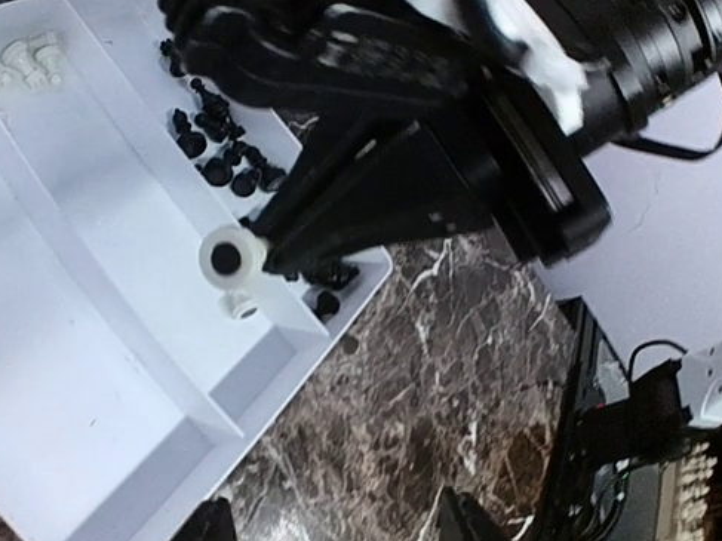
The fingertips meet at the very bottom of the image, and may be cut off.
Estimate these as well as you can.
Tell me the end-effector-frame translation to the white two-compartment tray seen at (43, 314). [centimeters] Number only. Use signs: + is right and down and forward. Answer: [-13.5, 2.6, 11.8]
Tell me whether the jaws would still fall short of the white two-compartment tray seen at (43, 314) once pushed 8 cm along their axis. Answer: yep
